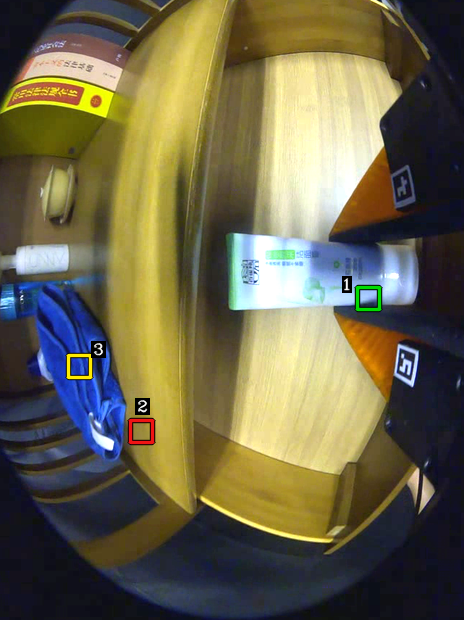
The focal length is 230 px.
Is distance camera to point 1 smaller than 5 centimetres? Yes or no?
No.
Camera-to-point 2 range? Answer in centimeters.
The range from the camera to point 2 is 18.9 centimetres.
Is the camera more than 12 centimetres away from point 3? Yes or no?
Yes.
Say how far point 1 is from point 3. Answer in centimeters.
Point 3 lies at a distance from point 1 of about 26.2 centimetres.
